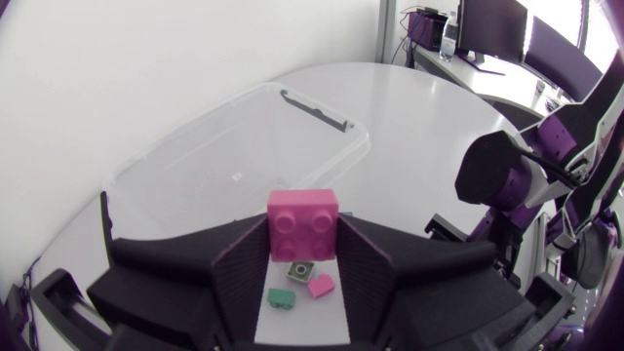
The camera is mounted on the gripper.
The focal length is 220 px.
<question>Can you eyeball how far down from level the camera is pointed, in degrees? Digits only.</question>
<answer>49</answer>
